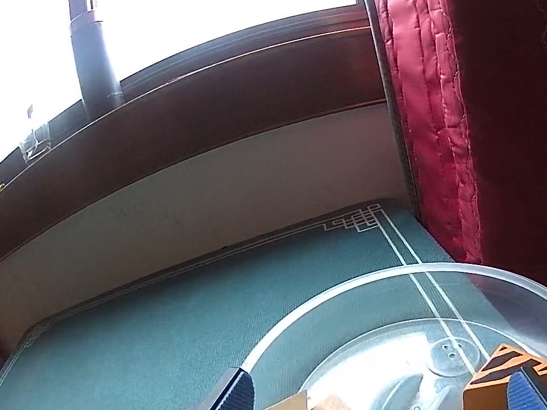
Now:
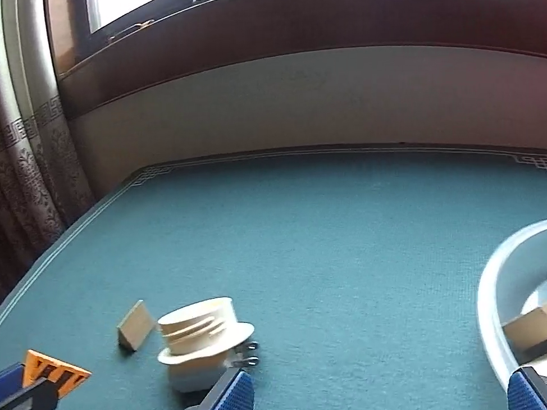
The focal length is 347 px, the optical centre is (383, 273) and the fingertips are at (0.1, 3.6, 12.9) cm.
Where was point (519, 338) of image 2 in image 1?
out of view
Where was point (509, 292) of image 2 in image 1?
[284, 383]
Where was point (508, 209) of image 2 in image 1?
[303, 290]
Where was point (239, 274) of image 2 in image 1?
out of view
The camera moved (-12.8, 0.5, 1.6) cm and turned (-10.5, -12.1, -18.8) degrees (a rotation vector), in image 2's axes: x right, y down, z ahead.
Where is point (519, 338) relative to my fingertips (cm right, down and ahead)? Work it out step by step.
Same point in image 1: out of view, so can't triangulate
Depth by eye ~ 19.2 cm
Right of the camera ~ 8.0 cm
Down from the camera ~ 3.8 cm
Offset = (right, down, depth) - fingertips = (8.0, 3.8, 19.2) - (0.1, 3.6, 12.9) = (7.9, 0.2, 6.3) cm
Between the fingers? no
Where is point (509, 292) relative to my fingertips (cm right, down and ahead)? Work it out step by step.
Same point in image 1: (284, 383)
Lens distortion: too large to triangulate
Depth by eye ~ 22.4 cm
Right of the camera ~ 8.6 cm
Down from the camera ~ 1.3 cm
Offset = (right, down, depth) - fingertips = (8.6, 1.3, 22.4) - (0.1, 3.6, 12.9) = (8.5, -2.3, 9.5) cm
Between the fingers? no
